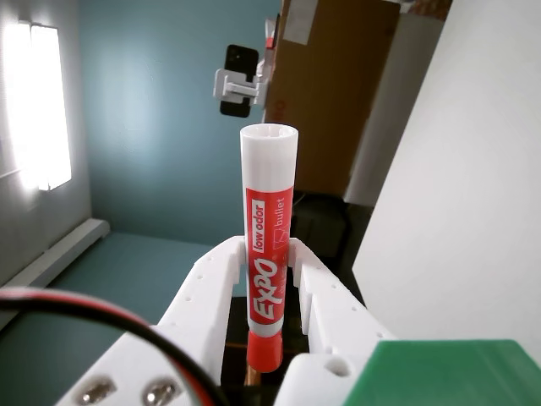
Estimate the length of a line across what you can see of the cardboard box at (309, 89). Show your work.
Actual size: about 23.7 cm
Endpoints: (270, 82), (371, 100)
Size in the image = sqrt((371 - 270)^2 + (100 - 82)^2) = 103 px
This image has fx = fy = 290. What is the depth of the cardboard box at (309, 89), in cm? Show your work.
Depth = focal length * actual size / size in the image = 290 * 23.7 / 103 = 66.7 cm
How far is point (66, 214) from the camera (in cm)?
308.7
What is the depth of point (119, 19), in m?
2.922
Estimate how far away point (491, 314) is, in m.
0.235
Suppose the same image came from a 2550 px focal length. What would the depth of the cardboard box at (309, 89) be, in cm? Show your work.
Depth = focal length * actual size / size in the image = 2550 * 23.7 / 103 = 586.7 cm
